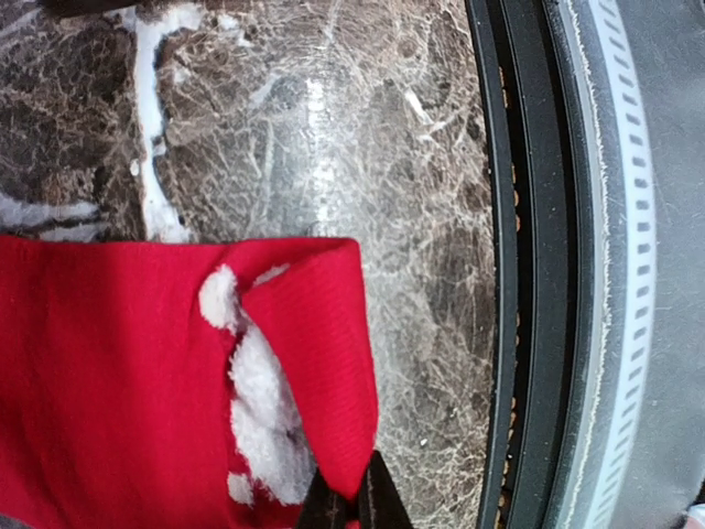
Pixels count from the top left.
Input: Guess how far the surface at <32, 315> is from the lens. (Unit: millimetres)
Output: 63mm.
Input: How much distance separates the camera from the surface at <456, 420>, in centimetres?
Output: Roughly 11.2cm.
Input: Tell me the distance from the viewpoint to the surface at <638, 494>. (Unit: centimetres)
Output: It's about 18.4cm away.
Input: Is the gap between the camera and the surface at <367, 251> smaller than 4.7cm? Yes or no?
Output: no
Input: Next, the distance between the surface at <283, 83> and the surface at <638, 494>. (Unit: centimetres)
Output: I'd say 33.2cm.
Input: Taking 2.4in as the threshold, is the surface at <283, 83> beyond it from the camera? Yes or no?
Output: yes
